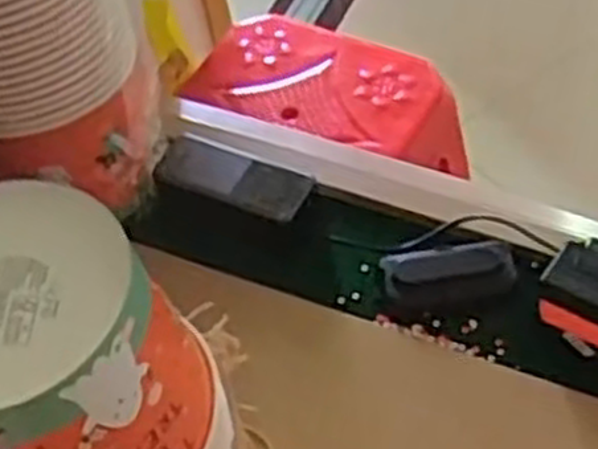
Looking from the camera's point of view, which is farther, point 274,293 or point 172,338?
point 274,293

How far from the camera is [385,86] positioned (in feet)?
3.841

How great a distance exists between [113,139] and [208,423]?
0.302m

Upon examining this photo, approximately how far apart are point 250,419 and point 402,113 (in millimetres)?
516

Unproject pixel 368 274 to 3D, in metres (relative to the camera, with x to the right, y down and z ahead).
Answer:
(0.055, 0.040, 0.789)

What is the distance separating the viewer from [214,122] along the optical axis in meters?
0.918

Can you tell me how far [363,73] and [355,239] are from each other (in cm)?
42.8

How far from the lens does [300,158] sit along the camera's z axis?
0.876 metres

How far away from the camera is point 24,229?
50.3 cm

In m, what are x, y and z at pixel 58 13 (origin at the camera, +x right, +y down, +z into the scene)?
(-0.162, -0.142, 0.697)

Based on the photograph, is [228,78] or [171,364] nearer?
[171,364]

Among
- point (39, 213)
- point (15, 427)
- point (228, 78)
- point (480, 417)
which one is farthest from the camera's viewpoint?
point (228, 78)

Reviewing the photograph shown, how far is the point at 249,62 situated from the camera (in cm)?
122.7

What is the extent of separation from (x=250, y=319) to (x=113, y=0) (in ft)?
0.827

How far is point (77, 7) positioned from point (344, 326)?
299mm

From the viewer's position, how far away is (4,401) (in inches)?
17.34

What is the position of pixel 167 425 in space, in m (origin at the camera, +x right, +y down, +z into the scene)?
(-0.067, 0.103, 0.515)

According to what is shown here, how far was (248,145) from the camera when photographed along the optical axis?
867mm

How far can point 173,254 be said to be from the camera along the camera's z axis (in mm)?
815

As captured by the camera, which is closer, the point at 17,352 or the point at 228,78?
the point at 17,352

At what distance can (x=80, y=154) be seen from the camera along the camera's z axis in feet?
2.568

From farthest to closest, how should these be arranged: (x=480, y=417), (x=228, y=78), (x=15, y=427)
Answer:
(x=228, y=78) → (x=480, y=417) → (x=15, y=427)

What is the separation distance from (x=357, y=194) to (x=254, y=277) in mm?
113
